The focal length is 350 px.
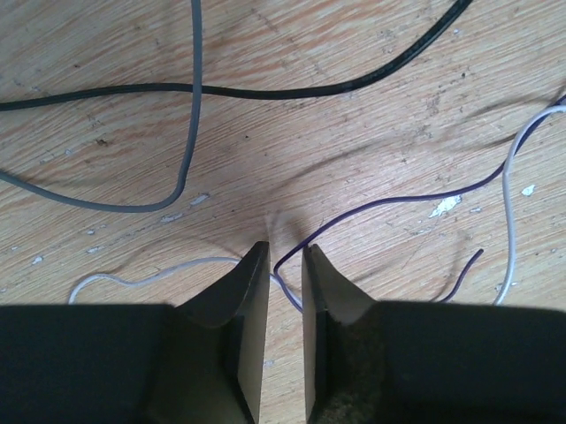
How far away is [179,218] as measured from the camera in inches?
5.78

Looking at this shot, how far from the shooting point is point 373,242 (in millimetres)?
157

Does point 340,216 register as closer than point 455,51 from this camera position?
No

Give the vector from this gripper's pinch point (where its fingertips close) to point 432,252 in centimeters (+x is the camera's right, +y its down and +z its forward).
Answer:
(7.6, 0.1, 1.2)

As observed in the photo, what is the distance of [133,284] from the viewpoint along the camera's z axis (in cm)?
16.3

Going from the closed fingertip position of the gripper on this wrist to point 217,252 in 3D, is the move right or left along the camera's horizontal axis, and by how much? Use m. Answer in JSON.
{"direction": "left", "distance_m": 0.024}

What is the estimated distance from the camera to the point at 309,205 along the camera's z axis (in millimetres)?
146

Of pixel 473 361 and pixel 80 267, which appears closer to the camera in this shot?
pixel 473 361

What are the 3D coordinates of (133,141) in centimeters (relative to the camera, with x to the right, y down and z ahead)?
(-5.7, -2.7, 13.0)

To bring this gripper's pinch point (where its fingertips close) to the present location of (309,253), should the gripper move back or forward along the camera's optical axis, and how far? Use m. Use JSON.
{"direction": "back", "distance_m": 0.024}

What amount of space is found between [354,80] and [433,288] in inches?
4.35

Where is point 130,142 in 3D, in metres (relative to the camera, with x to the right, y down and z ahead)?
(-0.058, -0.027, 0.130)

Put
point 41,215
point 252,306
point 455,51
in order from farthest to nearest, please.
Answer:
point 41,215
point 455,51
point 252,306

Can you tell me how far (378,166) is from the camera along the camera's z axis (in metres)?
0.139

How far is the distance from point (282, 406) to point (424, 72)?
0.660 feet

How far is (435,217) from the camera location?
0.499 feet

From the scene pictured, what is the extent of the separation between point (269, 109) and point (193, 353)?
0.100 m

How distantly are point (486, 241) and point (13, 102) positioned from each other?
0.658ft

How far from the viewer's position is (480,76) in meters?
0.124

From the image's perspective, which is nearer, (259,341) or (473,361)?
(473,361)

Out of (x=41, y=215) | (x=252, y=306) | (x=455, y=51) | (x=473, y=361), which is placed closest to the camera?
(x=473, y=361)

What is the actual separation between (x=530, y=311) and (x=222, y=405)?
5.1 centimetres

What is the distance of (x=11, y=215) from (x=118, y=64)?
0.082m

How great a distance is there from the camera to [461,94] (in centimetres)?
12.7

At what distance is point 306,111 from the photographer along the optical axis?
0.418 feet

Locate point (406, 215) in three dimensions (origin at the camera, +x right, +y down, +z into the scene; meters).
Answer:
(0.054, 0.001, 0.151)

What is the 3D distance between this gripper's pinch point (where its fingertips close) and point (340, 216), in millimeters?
35
